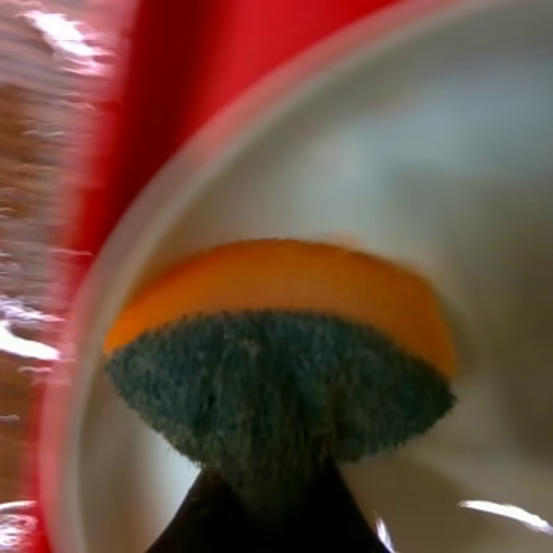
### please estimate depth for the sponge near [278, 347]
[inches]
3.4 in

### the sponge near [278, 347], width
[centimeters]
5.6 cm

